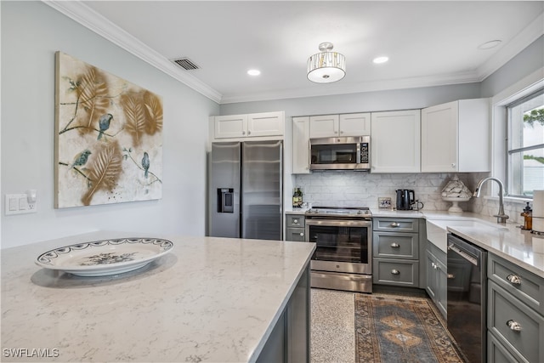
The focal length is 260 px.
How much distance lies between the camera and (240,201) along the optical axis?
10.9 feet

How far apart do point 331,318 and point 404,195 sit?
1.85 m

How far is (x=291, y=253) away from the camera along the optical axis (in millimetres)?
1325

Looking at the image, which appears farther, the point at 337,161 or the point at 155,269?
the point at 337,161

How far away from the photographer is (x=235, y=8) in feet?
6.37

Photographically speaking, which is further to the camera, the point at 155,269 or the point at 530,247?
the point at 530,247

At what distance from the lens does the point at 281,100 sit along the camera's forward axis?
12.5 ft

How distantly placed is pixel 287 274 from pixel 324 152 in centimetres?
264

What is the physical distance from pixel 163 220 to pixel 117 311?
2.15 metres

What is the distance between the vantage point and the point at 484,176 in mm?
3020

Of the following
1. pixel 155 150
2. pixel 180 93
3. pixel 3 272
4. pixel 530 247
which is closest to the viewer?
pixel 3 272

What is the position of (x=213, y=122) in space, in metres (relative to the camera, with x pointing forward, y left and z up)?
(3.64, 0.80, 0.81)

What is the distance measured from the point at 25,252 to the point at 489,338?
265 cm

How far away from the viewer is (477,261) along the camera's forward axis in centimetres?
167

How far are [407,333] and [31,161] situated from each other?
305cm

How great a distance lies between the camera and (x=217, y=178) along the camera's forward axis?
3.42m

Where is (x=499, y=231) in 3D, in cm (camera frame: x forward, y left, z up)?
(199, -171, -38)

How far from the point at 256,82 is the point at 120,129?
6.05 feet

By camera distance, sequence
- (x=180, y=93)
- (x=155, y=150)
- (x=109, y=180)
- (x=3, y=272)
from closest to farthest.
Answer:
1. (x=3, y=272)
2. (x=109, y=180)
3. (x=155, y=150)
4. (x=180, y=93)

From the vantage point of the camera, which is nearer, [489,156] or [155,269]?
[155,269]

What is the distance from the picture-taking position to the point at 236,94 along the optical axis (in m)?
3.89

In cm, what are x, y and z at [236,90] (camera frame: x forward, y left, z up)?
(374, 50, 129)

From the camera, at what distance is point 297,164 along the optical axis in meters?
3.66
